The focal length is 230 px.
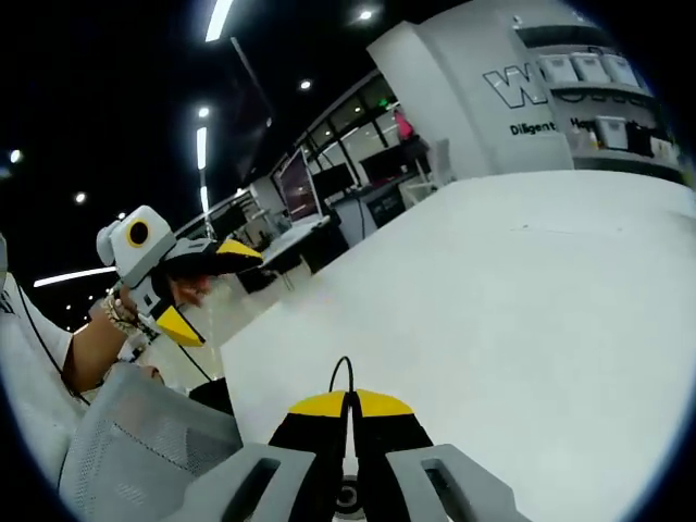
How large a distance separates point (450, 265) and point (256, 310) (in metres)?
2.759

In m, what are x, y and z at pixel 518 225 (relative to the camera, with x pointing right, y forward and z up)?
(0.351, 0.382, 0.106)

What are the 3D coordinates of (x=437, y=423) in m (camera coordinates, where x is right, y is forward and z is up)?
(0.076, 0.162, -0.129)

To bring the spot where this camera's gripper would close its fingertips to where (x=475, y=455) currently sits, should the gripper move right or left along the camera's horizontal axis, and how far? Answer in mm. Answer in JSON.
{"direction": "right", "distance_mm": 93}

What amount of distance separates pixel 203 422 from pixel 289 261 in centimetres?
338.0

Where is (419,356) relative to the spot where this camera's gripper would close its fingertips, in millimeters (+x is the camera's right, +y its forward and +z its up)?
(74, 118, -29)

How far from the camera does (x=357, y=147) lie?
3573 millimetres

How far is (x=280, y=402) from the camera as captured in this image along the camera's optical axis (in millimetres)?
262

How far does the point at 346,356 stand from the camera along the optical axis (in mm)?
295

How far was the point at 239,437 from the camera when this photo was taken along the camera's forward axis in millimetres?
245

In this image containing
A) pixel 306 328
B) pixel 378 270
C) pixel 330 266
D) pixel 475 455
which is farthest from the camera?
pixel 330 266

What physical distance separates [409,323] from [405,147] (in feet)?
7.765

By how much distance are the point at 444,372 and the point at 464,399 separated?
4.1 cm

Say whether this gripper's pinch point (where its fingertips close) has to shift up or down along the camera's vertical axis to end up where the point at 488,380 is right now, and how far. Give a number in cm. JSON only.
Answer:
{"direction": "down", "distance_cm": 3.6}

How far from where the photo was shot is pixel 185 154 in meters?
2.456

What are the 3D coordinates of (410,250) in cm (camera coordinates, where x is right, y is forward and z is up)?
(13.4, 50.5, 5.7)

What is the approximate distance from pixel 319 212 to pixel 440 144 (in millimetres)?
1642

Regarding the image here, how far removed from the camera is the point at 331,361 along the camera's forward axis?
0.986 feet

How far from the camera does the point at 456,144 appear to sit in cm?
171.2

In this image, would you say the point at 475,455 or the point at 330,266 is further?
the point at 330,266

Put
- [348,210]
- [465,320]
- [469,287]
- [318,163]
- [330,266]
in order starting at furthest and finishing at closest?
[318,163] > [348,210] > [330,266] > [469,287] > [465,320]

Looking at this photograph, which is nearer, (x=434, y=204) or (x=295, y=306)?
(x=295, y=306)

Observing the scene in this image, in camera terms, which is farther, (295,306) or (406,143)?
(406,143)

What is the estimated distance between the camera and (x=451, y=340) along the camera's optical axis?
0.782 ft

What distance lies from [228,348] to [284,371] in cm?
24.2

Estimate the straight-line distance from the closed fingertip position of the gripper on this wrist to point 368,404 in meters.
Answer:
0.039

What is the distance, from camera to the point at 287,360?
0.342 m
